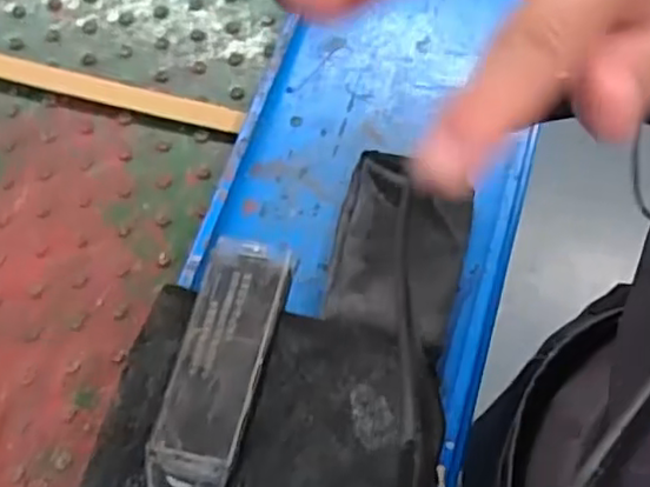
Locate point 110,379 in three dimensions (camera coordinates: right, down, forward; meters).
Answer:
(-0.141, 0.091, 0.521)

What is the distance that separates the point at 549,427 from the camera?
0.40 m

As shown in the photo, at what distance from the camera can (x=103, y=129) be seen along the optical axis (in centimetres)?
61.2

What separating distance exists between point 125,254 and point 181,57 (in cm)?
17.6

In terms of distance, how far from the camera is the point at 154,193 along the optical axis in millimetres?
577

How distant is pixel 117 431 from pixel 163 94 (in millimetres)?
290

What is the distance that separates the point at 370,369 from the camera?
1.360 feet

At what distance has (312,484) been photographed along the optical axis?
386mm

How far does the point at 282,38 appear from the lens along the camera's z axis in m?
0.63

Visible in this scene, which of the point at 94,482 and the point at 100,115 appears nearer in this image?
the point at 94,482

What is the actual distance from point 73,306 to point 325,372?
0.22 m

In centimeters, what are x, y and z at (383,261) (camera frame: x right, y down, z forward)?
(3.8, 1.2, 48.9)

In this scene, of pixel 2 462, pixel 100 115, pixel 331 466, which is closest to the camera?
pixel 331 466

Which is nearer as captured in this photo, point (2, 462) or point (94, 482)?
point (94, 482)

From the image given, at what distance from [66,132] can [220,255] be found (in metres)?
0.24

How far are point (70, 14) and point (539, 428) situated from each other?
50.6 centimetres

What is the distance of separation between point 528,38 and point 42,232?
1.586 ft

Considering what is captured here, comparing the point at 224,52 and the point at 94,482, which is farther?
the point at 224,52

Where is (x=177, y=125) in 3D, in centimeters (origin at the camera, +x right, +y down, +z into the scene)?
(-11.0, -8.9, 60.0)

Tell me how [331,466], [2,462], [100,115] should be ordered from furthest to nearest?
[100,115] → [2,462] → [331,466]

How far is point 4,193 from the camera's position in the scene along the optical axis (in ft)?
1.96

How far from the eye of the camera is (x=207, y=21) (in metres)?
0.65

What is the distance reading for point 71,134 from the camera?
2.016 ft
